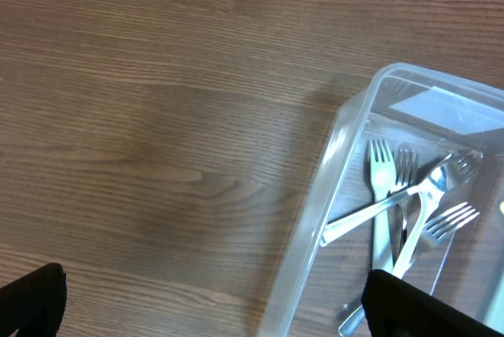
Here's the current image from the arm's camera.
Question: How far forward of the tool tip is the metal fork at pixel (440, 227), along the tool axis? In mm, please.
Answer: 194 mm

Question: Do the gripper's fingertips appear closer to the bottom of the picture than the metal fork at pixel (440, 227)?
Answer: yes

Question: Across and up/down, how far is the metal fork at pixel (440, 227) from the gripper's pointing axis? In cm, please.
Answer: 23.8 cm to the right; 12.5 cm down

